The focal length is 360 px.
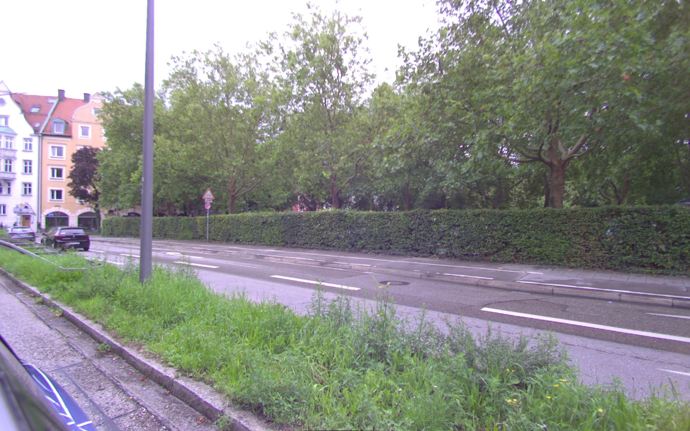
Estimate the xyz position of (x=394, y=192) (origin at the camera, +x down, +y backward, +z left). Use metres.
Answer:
(-2.76, -46.10, -7.02)

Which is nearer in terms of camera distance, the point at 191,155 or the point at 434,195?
the point at 191,155

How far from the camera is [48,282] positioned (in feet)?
25.2

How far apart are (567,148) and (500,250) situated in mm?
9078

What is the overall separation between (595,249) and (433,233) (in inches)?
201

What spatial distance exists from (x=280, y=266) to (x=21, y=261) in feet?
23.7

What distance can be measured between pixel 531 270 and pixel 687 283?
3274 millimetres

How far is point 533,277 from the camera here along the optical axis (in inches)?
371

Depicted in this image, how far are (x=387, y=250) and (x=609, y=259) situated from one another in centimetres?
764

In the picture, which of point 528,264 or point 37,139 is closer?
point 528,264

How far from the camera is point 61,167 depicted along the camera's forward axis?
196 feet

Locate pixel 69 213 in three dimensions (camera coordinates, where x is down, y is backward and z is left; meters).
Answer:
(-0.20, -60.11, 45.30)

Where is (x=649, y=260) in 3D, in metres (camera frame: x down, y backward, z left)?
(1.23, -9.77, -8.44)

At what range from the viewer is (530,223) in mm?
11628

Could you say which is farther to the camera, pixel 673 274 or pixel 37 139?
pixel 37 139

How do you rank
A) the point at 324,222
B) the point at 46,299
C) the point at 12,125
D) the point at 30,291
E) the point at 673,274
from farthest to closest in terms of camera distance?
the point at 12,125
the point at 324,222
the point at 673,274
the point at 30,291
the point at 46,299

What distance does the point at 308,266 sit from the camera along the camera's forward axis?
13.1 metres

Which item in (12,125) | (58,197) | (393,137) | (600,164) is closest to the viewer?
(393,137)

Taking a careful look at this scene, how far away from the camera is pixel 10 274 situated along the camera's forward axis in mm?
9480

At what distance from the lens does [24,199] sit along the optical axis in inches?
2286

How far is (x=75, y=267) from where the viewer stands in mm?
8635

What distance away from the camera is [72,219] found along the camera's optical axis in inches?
2373

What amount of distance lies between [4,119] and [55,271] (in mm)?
70962
